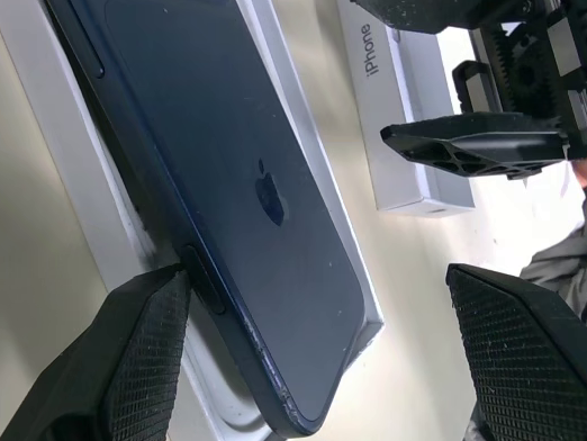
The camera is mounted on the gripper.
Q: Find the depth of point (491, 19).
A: Roughly 7.4 inches.
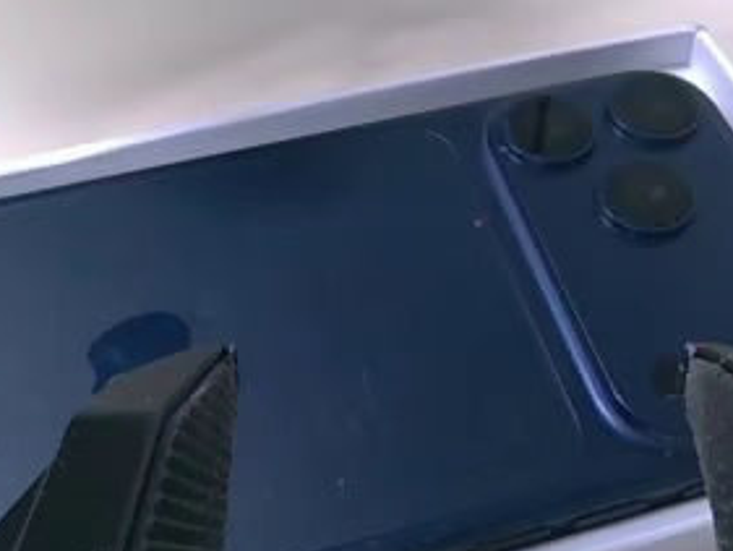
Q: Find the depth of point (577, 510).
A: Roughly 5.7 inches.
